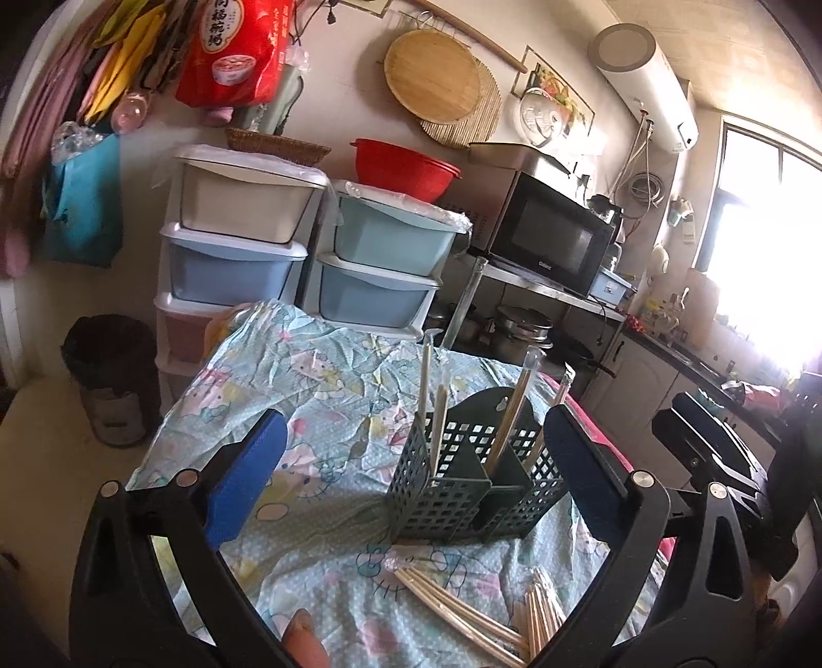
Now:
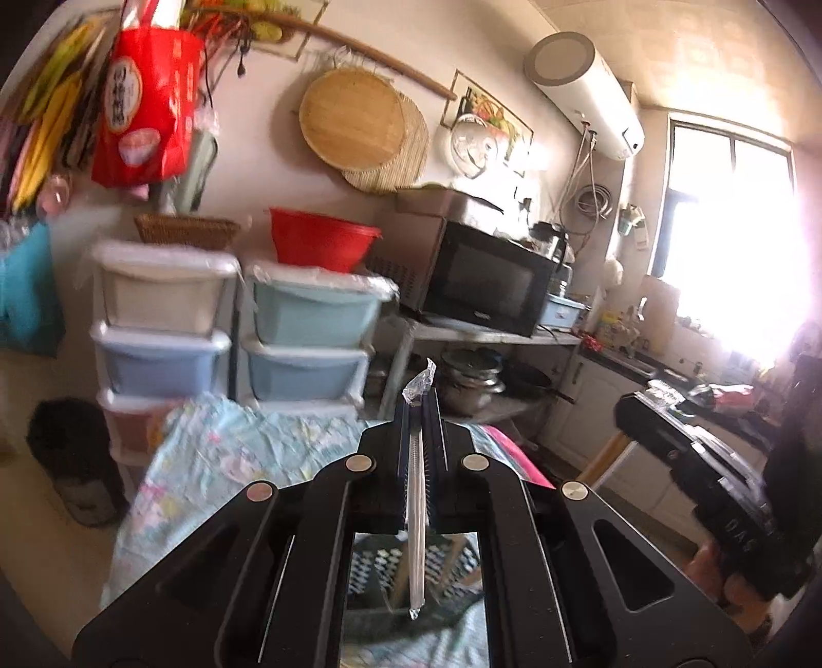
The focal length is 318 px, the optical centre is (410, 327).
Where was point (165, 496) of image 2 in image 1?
[228, 381]
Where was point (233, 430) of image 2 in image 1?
[304, 333]
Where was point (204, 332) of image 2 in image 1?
[282, 241]
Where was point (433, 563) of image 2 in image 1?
[521, 448]
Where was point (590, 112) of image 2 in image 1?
[648, 102]
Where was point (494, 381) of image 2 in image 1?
[545, 338]
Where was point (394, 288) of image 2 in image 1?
[469, 225]
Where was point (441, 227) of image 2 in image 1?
[514, 178]
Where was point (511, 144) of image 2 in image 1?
[574, 121]
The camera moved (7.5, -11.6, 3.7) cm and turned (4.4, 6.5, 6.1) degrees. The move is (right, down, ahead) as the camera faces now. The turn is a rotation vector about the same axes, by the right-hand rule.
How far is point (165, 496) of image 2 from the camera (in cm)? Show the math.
Match in image 1: (228, 381)
Lens distortion: too large to triangulate
Estimated depth ≈ 31.1 cm
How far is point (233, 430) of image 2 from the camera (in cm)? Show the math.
Match in image 1: (304, 333)
Lens distortion: too large to triangulate
Estimated depth ≈ 51.0 cm
